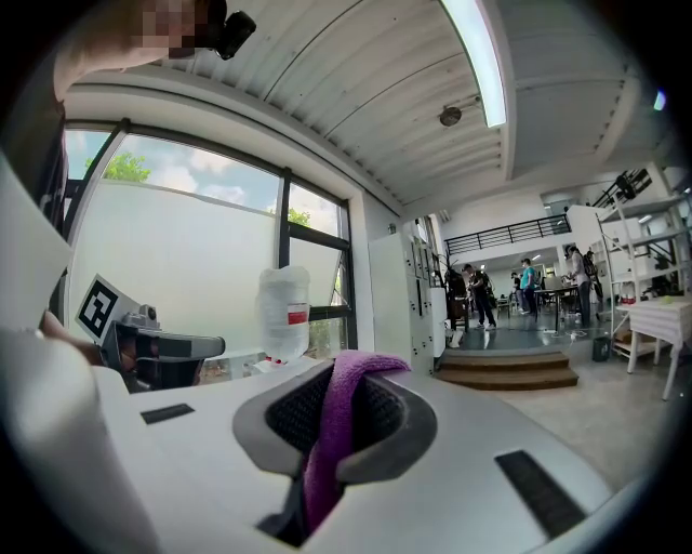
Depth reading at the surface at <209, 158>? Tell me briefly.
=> Its depth is about 0.99m.
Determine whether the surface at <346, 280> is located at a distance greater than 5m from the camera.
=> Nope.
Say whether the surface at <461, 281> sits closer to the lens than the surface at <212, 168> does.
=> Nope.
